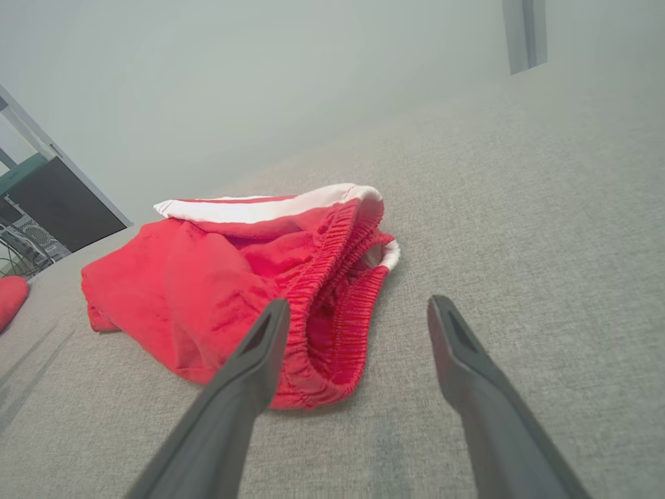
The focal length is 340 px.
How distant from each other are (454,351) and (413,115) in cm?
34.4

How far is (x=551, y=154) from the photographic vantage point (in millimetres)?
215

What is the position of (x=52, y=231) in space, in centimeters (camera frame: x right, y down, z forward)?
(-99.8, -6.3, 126.0)

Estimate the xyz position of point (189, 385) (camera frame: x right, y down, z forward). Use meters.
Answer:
(-0.082, 0.078, 0.193)

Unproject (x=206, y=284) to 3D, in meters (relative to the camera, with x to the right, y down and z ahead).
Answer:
(-0.064, 0.018, 0.176)

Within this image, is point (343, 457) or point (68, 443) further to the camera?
point (68, 443)

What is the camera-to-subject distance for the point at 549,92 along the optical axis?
0.28 metres

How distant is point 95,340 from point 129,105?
2.115ft

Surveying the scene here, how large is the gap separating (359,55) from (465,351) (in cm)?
67.7

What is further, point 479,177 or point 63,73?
point 63,73

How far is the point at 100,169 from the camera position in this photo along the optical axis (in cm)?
85.5

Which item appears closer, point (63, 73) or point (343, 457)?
point (343, 457)

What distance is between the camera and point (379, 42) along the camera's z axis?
627 mm

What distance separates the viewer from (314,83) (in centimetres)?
68.0

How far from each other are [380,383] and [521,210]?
12.5 cm

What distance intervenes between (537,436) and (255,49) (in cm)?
74.5

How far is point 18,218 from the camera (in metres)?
1.18

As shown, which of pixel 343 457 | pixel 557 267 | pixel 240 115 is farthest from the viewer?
pixel 240 115

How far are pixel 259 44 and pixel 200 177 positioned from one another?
0.32 meters

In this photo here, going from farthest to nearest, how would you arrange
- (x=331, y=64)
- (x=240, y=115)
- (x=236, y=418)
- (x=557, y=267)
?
(x=240, y=115) > (x=331, y=64) > (x=557, y=267) > (x=236, y=418)

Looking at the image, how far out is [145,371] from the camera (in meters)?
0.22

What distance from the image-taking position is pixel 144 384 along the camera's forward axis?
0.694 feet

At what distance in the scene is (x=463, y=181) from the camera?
0.23 meters
